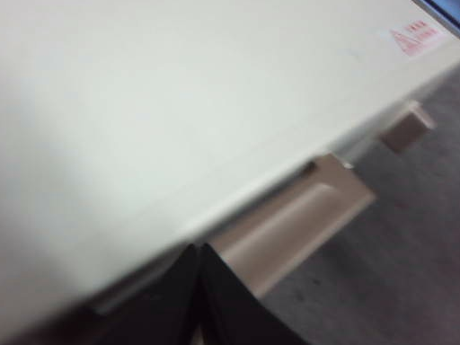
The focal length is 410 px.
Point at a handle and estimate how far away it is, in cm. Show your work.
Location: (302, 224)
Opposite edges: (272, 196), (316, 248)
Span in the image = sqrt((316 - 272)**2 + (248 - 196)**2) = 68 px
Physical span ~ 2.4 cm
Depth = focal length * physical span / span in the image = 410 * 2.4 / 68 = 14.5 cm
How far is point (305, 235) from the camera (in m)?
0.148
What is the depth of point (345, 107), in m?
0.177
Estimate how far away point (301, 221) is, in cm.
15.1
